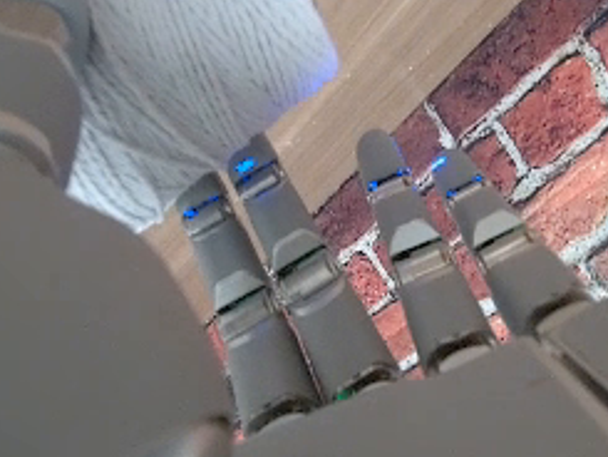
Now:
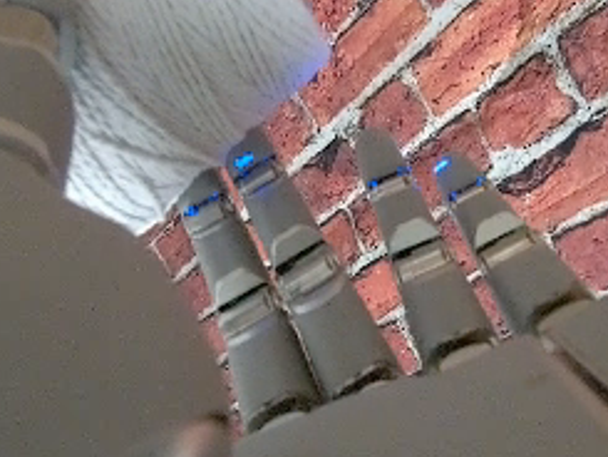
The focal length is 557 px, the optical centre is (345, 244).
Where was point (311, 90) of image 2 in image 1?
hidden
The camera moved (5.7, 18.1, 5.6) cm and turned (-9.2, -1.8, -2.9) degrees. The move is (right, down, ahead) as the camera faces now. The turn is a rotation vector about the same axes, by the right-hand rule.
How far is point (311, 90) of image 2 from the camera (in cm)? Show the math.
Match in image 1: hidden, so can't triangulate
Estimated depth: about 64.4 cm
